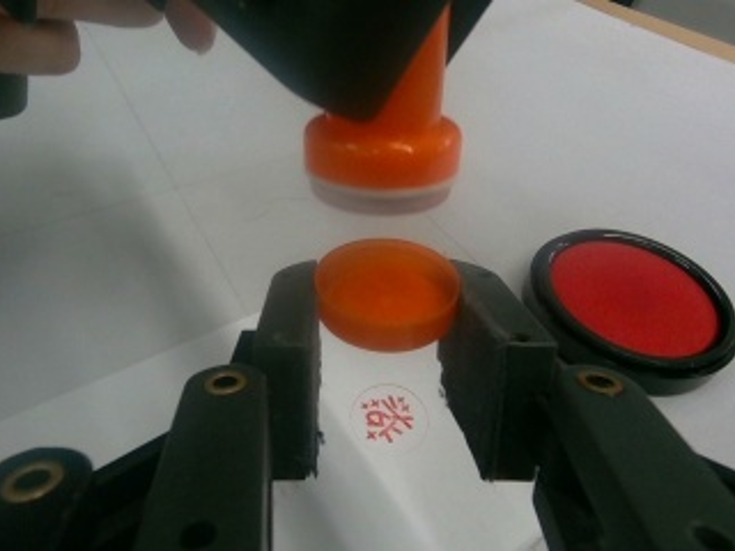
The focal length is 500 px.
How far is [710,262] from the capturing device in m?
0.21

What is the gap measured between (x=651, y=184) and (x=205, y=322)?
219 mm

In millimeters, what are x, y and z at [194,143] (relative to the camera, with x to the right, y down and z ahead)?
(-91, -69, 255)

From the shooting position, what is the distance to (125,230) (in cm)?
20.5

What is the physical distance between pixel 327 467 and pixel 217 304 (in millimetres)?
74

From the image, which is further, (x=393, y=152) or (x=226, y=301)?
(x=226, y=301)

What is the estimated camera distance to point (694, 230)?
22.9 centimetres

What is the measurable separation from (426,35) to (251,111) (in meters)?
0.24

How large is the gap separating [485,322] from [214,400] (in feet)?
0.14

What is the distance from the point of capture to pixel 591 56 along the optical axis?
360 mm

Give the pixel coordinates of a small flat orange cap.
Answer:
(387,290)

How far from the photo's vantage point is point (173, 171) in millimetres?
237

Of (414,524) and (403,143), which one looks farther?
(414,524)

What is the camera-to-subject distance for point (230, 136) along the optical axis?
0.855 ft

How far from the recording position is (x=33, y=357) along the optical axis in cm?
15.9

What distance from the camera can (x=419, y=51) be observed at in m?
0.07

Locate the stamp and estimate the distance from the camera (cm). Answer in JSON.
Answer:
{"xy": [382, 143], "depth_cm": 7.4}

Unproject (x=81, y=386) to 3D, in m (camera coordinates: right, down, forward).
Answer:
(-0.091, 0.036, 0.153)

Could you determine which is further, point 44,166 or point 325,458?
point 44,166
